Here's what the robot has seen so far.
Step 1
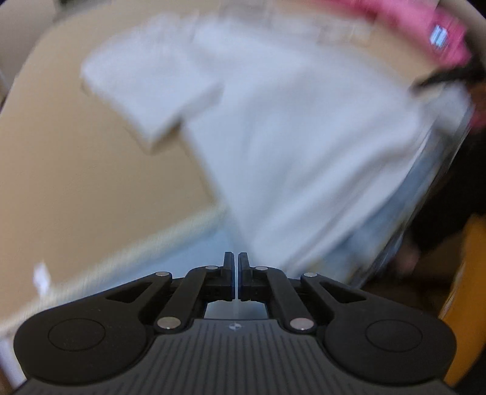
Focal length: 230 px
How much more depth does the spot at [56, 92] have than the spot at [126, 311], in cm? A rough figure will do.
Roughly 19 cm.
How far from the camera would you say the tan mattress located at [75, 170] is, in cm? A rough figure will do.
Approximately 18 cm.
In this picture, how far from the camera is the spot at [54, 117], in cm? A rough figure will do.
Looks like 22 cm.
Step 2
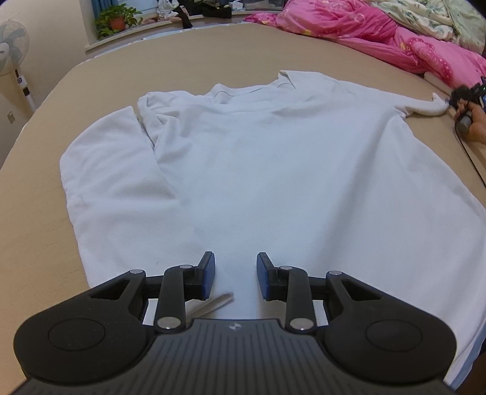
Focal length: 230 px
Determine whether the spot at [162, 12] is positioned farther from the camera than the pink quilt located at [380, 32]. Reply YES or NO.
YES.
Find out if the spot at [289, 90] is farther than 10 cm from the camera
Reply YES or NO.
YES.
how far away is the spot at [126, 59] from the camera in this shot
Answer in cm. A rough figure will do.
Somewhere near 62 cm.
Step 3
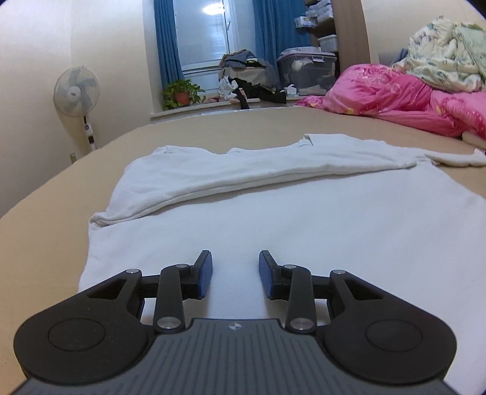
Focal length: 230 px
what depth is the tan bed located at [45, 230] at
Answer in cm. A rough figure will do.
Looks like 24 cm.
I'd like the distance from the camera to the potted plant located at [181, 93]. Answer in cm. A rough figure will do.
That's 215 cm.
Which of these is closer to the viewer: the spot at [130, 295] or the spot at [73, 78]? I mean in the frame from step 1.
The spot at [130, 295] is nearer.
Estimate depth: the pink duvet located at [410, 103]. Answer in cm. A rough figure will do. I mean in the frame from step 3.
The pink duvet located at [410, 103] sits about 76 cm away.
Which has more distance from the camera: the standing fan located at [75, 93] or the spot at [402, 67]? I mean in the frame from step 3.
The standing fan located at [75, 93], I'd say.
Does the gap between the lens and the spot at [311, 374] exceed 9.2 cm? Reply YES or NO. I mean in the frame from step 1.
NO.
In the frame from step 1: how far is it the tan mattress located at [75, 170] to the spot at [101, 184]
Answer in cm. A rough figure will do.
Approximately 4 cm.
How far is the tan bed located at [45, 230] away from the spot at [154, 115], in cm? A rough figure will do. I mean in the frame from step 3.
194 cm
